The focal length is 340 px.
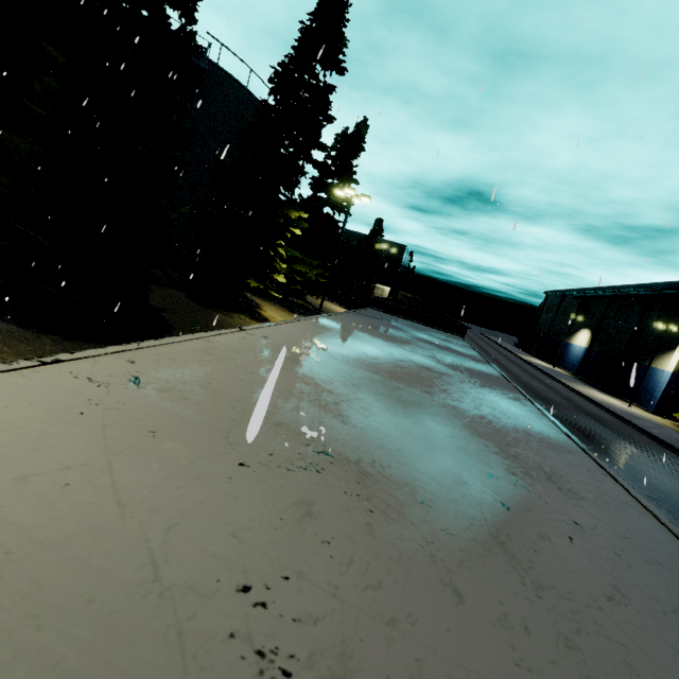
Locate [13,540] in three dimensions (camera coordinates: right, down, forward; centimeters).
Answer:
(-55, 34, 58)

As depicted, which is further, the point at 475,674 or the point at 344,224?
the point at 344,224

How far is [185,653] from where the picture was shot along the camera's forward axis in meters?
0.49

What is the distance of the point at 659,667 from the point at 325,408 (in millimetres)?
1152

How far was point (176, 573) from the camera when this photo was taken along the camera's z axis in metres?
0.60

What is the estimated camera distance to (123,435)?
3.05 ft

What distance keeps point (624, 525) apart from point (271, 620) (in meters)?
1.39

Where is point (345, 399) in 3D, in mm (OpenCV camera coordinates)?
(29, 302, 1709)

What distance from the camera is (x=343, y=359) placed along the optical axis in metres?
2.53

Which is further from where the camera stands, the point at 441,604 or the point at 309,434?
the point at 309,434

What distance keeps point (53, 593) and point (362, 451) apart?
2.91 feet

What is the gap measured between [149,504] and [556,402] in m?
34.2

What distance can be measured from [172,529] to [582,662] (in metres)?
0.85

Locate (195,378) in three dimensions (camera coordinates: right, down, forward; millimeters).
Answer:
(-605, 163, 1430)

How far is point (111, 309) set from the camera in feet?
39.6

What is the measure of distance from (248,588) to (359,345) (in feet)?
8.86

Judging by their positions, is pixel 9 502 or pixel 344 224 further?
pixel 344 224

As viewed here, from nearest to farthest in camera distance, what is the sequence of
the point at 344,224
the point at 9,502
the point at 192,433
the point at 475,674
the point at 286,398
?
the point at 475,674 < the point at 9,502 < the point at 192,433 < the point at 286,398 < the point at 344,224

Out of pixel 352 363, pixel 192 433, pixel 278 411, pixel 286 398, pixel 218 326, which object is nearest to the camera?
pixel 192 433

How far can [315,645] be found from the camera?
0.55 m

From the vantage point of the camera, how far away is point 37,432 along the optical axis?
0.84 metres

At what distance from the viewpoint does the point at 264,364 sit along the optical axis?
187cm

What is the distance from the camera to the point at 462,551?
88cm
